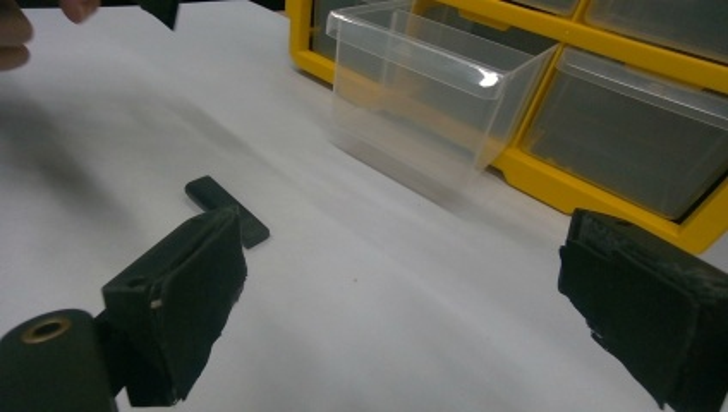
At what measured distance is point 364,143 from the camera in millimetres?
278

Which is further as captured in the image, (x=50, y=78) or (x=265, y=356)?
(x=50, y=78)

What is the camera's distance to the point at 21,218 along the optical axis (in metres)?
0.197

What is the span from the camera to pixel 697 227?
233 mm

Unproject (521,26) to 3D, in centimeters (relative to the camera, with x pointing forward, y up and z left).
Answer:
(25.7, 12.4, -10.9)

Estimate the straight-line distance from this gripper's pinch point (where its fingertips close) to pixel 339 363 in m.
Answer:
0.084

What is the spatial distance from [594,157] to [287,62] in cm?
32.7

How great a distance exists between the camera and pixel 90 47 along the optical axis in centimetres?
37.8

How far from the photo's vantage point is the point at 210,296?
73mm

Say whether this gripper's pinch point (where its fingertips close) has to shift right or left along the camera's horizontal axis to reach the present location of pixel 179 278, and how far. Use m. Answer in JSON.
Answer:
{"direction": "left", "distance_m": 0.040}

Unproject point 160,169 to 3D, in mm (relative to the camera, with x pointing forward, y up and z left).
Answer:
(247, 24, 135)

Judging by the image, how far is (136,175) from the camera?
0.238 m

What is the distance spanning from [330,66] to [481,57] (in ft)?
0.553

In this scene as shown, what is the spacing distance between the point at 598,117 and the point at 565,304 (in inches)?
5.09

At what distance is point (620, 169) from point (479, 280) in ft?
0.444

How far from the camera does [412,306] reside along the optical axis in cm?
19.4

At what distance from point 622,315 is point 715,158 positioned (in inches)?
8.85

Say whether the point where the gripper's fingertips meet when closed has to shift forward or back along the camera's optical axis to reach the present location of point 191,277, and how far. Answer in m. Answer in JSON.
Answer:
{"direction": "back", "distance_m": 0.046}

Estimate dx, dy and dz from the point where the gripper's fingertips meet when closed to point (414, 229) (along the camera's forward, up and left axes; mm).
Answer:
(128, -9, -24)

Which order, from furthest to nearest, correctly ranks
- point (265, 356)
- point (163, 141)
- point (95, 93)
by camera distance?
point (95, 93)
point (163, 141)
point (265, 356)

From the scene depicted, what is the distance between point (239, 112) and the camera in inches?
12.71

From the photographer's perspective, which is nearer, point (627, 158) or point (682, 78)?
point (682, 78)

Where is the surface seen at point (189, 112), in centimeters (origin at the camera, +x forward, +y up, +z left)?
(30.9, 7.7, 14.4)

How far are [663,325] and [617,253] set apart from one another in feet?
0.047

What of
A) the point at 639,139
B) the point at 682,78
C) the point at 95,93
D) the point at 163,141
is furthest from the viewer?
the point at 95,93

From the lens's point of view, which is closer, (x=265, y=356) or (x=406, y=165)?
(x=265, y=356)

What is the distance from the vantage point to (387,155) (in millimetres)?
271
